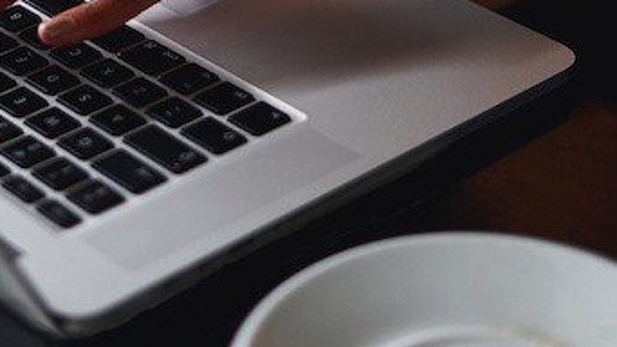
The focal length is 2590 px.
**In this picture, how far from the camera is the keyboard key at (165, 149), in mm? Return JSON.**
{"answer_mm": 939}

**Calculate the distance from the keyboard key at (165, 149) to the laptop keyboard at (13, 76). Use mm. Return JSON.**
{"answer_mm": 73}

